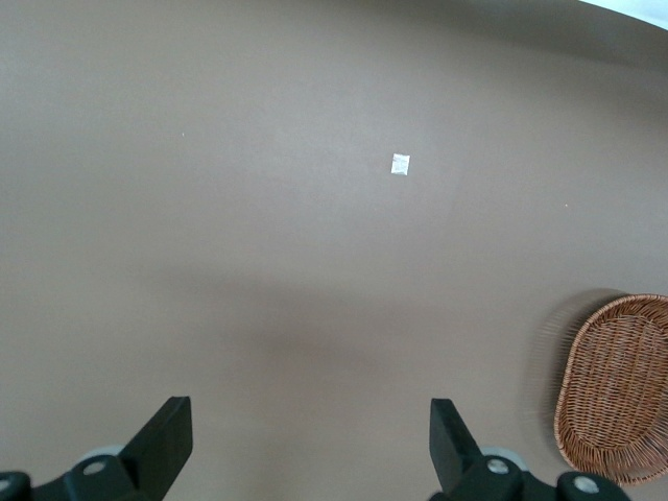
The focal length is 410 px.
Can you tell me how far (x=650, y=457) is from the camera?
0.638m

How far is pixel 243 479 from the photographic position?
0.639 metres

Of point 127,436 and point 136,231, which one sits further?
point 127,436

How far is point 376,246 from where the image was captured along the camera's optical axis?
0.602 metres

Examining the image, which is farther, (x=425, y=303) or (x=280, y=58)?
(x=425, y=303)

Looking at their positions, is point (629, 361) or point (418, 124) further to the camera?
point (629, 361)

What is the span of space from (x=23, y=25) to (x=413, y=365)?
726 millimetres

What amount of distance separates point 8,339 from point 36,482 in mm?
229

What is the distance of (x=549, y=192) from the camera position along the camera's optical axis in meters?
0.600

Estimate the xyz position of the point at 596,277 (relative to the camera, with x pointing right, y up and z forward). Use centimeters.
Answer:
(39.9, -3.2, 61.9)

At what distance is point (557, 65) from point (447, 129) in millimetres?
183

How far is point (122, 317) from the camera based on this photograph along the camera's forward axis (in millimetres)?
602

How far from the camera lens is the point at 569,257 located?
614 millimetres

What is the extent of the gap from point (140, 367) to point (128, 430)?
4.49 inches

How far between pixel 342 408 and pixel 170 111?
1.670 feet

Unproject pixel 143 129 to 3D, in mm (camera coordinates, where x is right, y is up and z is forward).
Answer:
(-272, 178, 567)

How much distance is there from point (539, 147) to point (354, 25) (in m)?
0.317

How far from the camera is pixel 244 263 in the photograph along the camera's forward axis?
0.598m

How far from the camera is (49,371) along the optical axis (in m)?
0.609

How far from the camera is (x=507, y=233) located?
60.6 centimetres

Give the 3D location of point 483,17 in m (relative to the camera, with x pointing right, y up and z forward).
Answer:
(0.205, 0.334, 0.562)
